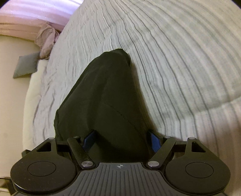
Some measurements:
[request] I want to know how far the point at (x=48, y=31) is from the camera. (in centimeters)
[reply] I'd say 118.4 cm.
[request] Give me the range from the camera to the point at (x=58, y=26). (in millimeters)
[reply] I'd estimate 1257 mm.
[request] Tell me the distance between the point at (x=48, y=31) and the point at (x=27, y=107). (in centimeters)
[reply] Straight line: 118.0 cm.
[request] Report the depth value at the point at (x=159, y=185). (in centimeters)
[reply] It's about 4.1 cm away.
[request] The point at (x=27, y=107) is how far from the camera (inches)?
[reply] 38.9 in from the camera.
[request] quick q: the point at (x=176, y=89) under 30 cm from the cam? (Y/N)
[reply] Y
